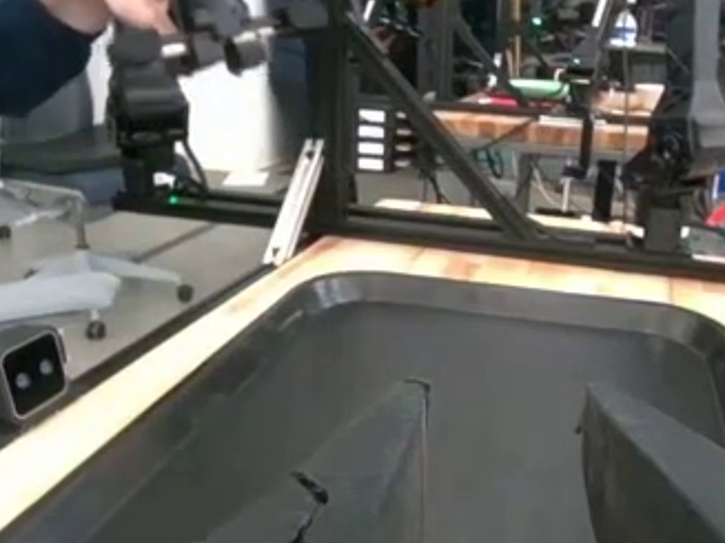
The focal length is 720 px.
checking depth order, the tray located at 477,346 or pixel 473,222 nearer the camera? tray located at 477,346
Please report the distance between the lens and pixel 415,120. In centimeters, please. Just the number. 76.8
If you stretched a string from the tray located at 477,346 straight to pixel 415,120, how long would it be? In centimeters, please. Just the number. 30.8
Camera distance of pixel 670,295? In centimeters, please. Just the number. 64.0
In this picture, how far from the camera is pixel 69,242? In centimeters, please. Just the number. 316.6
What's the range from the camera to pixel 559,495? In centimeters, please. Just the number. 38.2
